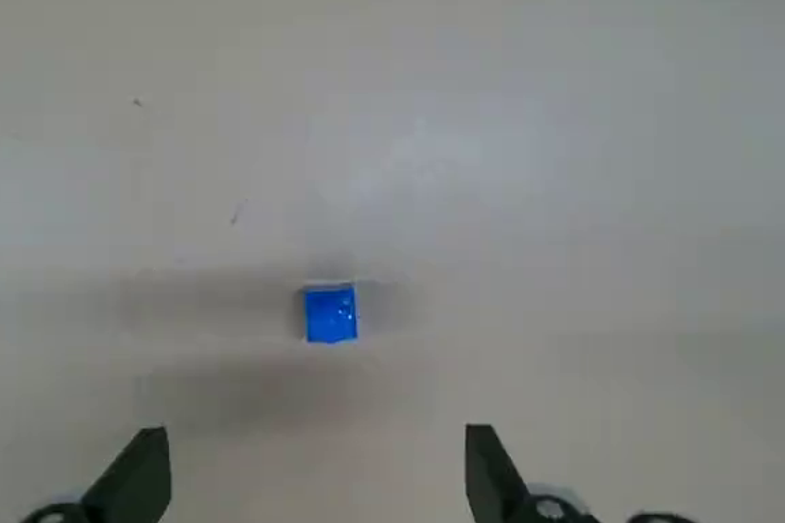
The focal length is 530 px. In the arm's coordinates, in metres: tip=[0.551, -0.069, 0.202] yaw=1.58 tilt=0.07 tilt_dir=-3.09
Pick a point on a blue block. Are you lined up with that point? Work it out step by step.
Blue block: at (329, 305)
Spot straight below the gripper: (338, 326)
Error right in the image ≈ -0.006 m
Error up in the image ≈ 0.012 m
Image right, in the arm's axes = (cos(yaw), sin(yaw)) = (cos(1.58), sin(1.58)) = (-0.009, 1.000)
Image up, in the arm's axes = (-sin(yaw), cos(yaw)) = (-1.000, -0.009)
Move = error right × image right + error up × image up = -0.006 × (-0.009, 1.000) + 0.012 × (-1.000, -0.009) = (-0.012, -0.006) m
Target = tip + move = (0.551, -0.069) + (-0.012, -0.006) = (0.539, -0.075) m
Length of the move = √((-0.012)² + (-0.006)²) = 0.013 m
Lined up (within 0.02 m)? 0.013 < 0.02, so yes
